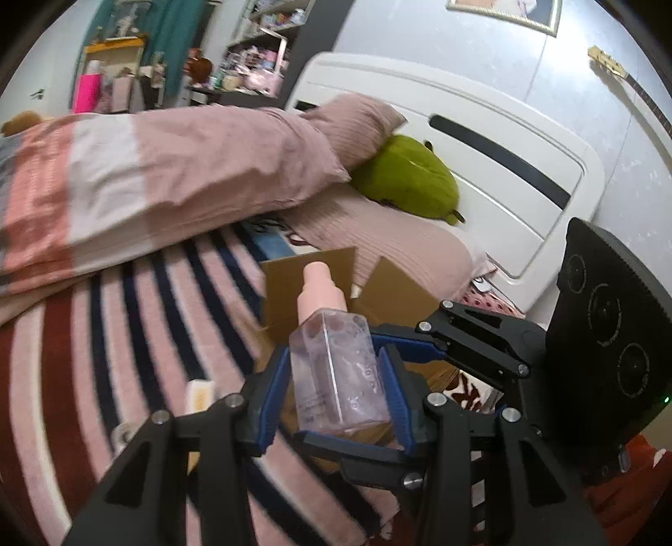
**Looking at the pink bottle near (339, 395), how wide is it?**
A gripper closing on the pink bottle near (339, 395) needs an opening of about 37 mm.

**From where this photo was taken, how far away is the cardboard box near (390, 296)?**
Measured from the camera, the cardboard box near (390, 296) is 305 mm away.

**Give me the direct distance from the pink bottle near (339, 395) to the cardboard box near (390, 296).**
From the pink bottle near (339, 395) to the cardboard box near (390, 296) it is 226 mm.

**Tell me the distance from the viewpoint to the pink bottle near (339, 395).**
The scene depth at the pink bottle near (339, 395) is 90 mm.

